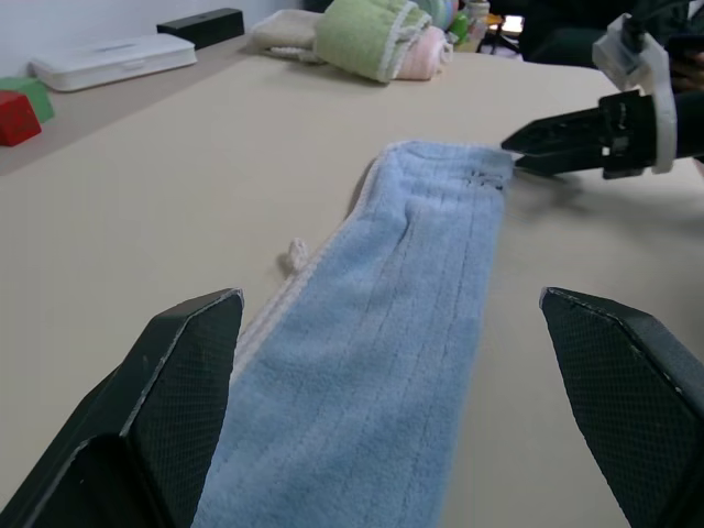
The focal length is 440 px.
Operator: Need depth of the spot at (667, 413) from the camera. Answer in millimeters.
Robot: 62 millimeters.
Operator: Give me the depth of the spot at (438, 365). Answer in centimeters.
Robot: 21.4 centimeters.
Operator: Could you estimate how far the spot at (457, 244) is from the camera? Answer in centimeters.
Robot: 28.5 centimeters.
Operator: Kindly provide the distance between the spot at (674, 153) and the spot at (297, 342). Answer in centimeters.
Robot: 30.1 centimeters.
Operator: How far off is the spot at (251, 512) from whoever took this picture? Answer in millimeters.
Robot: 159 millimeters.
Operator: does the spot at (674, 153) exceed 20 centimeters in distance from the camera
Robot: Yes.
